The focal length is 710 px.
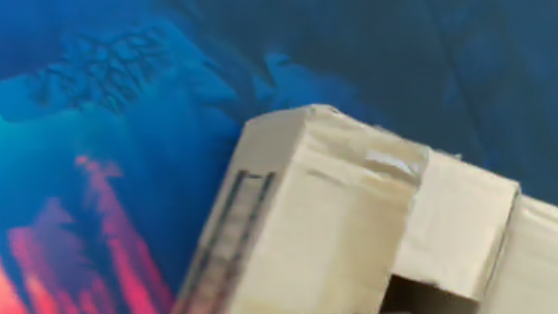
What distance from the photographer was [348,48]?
449 millimetres

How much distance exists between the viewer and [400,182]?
30.2cm

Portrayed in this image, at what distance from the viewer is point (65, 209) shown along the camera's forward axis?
16.23 inches

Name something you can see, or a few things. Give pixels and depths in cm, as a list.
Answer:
- box (373, 262): 29.6 cm

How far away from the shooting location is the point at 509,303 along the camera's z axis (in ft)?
0.972

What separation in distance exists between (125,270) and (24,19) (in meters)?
0.149

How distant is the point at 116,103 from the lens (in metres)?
0.419

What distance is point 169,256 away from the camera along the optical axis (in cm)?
42.3

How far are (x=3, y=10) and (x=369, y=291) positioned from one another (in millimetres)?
257

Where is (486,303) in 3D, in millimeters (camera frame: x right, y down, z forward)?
(88, 63, 298)

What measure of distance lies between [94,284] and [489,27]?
296 millimetres

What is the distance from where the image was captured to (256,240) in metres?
0.288

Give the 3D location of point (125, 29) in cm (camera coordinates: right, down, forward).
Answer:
(-8.7, -7.3, 42.2)

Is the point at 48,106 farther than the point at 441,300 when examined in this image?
Yes

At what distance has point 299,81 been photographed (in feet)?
1.451

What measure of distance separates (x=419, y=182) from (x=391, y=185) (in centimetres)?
1.3

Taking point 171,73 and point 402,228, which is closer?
point 402,228
